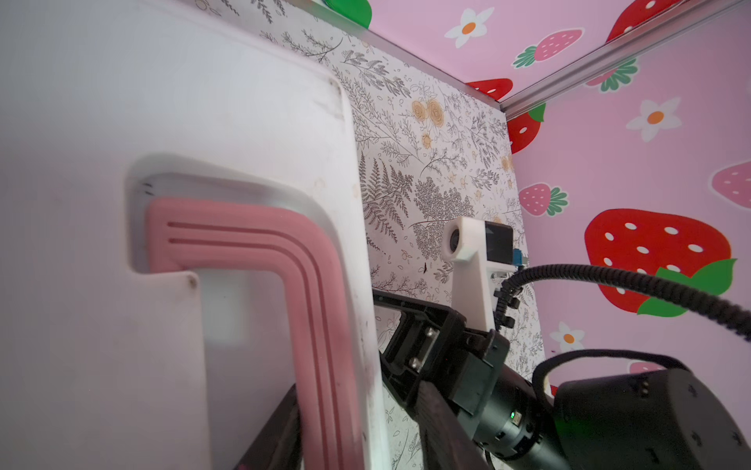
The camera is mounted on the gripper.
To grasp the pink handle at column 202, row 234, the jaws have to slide left.
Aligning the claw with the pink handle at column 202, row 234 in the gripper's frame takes 4.5 centimetres left and 5.8 centimetres up.
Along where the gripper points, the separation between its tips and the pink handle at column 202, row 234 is 0.7 centimetres.
